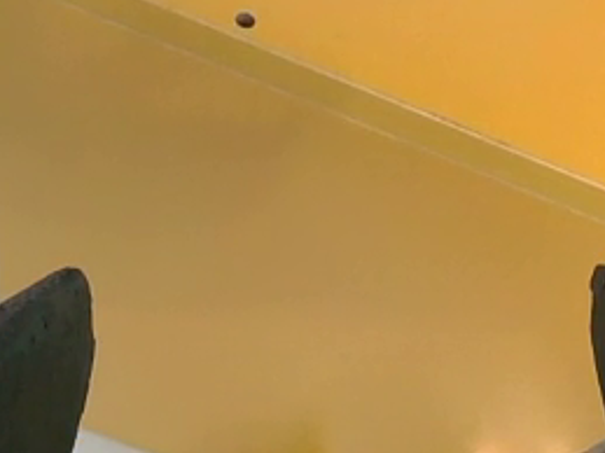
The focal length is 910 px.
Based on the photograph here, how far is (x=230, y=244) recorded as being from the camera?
0.971 feet

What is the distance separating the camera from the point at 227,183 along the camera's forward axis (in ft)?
0.880

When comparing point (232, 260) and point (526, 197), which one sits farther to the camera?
point (232, 260)

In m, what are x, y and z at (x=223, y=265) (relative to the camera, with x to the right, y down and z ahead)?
(-0.026, 0.013, 0.309)

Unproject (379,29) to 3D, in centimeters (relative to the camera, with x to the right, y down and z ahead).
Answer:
(2.0, -5.0, 22.9)

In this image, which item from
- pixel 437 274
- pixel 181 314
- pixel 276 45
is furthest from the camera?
pixel 181 314

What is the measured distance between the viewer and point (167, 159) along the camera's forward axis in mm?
267

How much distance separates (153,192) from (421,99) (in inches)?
3.94

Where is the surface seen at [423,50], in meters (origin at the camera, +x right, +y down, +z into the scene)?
(0.031, -0.045, 0.229)

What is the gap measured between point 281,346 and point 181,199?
90 mm

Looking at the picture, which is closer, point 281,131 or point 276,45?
point 276,45

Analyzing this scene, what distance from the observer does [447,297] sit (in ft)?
0.937

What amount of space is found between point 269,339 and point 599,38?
16.7 cm

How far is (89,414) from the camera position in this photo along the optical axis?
1.581ft

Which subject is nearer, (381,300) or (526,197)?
(526,197)

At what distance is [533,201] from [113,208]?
13.8 cm

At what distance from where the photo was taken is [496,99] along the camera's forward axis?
0.227 metres

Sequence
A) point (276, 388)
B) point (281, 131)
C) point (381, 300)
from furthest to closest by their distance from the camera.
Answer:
point (276, 388), point (381, 300), point (281, 131)

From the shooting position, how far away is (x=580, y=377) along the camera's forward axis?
30.2cm

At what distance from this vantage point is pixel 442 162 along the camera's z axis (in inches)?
9.13

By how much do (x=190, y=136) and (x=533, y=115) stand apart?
0.308 ft

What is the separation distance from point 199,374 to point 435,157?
0.198 meters

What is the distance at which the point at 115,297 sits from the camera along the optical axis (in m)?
0.356
